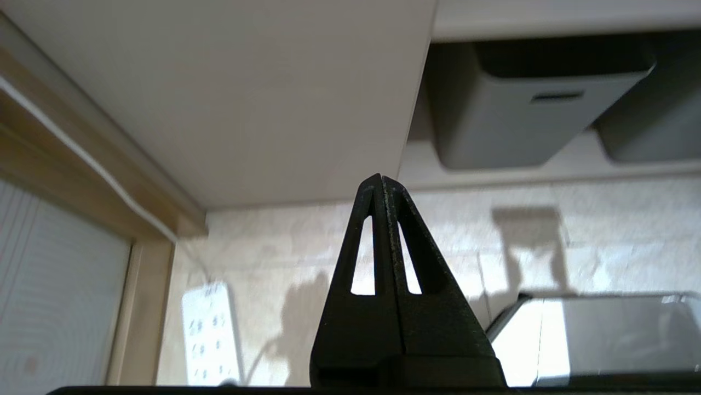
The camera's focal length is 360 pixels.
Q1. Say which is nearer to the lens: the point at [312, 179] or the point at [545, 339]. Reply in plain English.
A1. the point at [545, 339]

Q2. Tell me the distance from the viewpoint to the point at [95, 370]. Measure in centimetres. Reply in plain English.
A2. Depth: 56cm.

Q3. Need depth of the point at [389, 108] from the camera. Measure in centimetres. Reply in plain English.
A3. The point at [389, 108] sits about 51cm away.

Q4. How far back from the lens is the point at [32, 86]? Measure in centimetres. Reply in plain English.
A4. Depth: 37cm.

